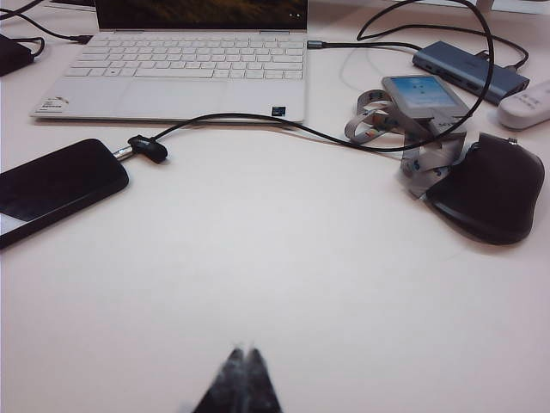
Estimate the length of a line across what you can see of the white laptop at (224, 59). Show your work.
Physical span ≈ 29.2 cm
Endpoints: (77, 59), (305, 60)
Apparent span = √((305 − 77)² + (60 − 59)²) = 228 px
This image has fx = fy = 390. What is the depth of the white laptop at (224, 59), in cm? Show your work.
Distance = focal length × physical span ÷ apparent span = 390 × 29.2 ÷ 228 = 49.9 cm
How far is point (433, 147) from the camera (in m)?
0.361
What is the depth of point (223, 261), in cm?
29.8
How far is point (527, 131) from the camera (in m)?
0.397
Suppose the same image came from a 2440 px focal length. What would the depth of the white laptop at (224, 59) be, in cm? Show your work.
Distance = focal length × physical span ÷ apparent span = 2440 × 29.2 ÷ 228 = 312.5 cm
